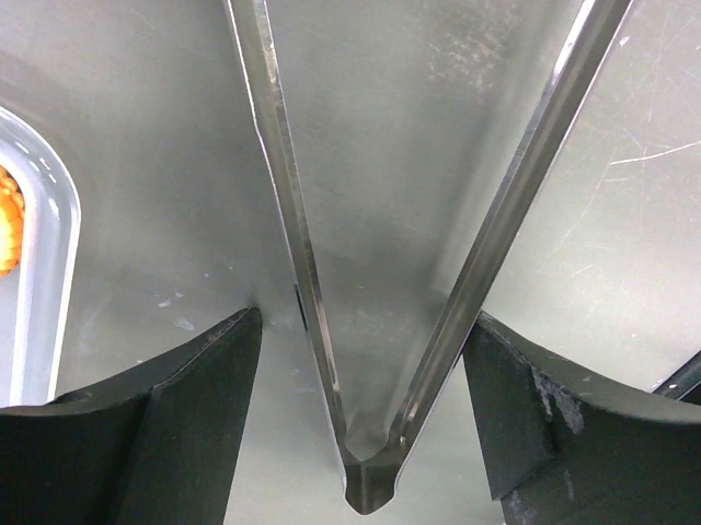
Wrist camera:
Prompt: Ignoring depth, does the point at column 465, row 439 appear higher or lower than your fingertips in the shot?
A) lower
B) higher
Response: A) lower

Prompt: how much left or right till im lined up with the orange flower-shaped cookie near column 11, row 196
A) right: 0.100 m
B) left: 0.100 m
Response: B) left: 0.100 m

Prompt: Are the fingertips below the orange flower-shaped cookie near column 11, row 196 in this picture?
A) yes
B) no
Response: A) yes

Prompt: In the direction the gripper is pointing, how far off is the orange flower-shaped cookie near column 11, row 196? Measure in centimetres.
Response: 1.0 cm.

